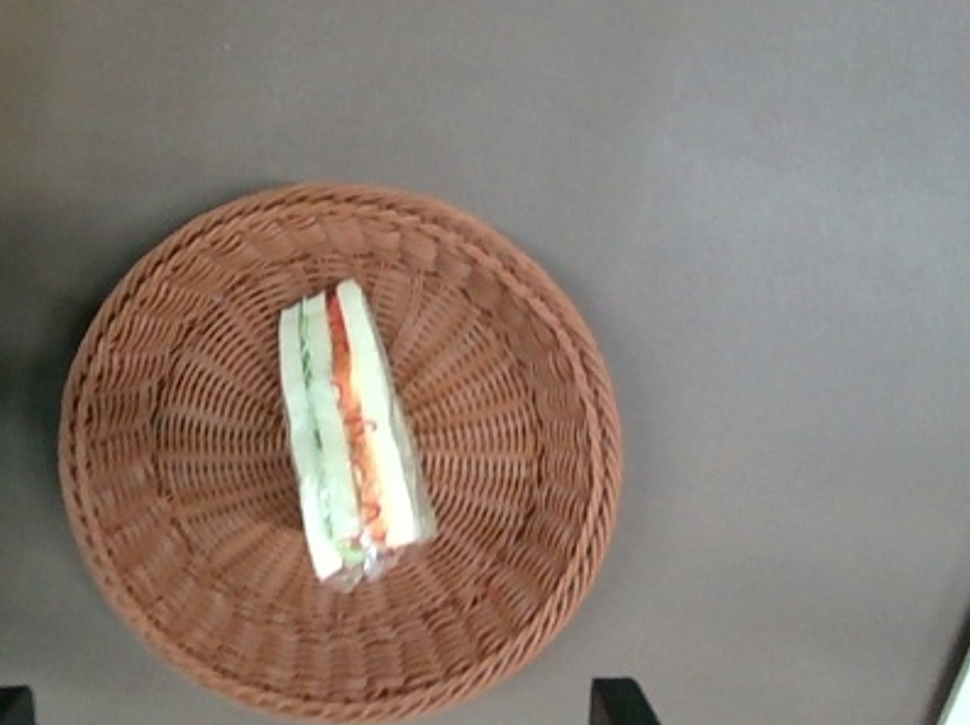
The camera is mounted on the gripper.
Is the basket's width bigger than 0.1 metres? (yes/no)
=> yes
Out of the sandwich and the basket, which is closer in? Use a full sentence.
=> Of the sandwich and the basket, the one in front from the camera's view is the sandwich.
